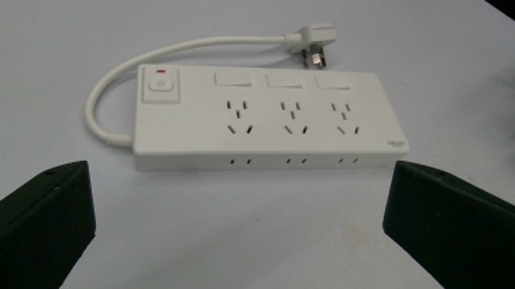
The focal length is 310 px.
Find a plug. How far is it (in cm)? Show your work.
Location: (306, 41)
Edge pixels: (309, 26), (312, 64)
Size in pixels = √((312 - 309)² + (64 - 26)²) = 38 px
Actual size ≈ 3.6 cm
Distance from the camera = focal length × actual size / size in pixels = 310 × 3.6 / 38 = 29.4 cm
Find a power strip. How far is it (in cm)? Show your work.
Location: (244, 119)
Edge pixels: (137, 117), (395, 117)
Size in pixels = 395 - 137 = 258 px
Actual size ≈ 20.8 cm
Distance from the camera = focal length × actual size / size in pixels = 310 × 20.8 / 258 = 25.0 cm
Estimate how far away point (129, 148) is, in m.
0.236
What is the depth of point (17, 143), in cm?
22.5
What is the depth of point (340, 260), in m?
0.216
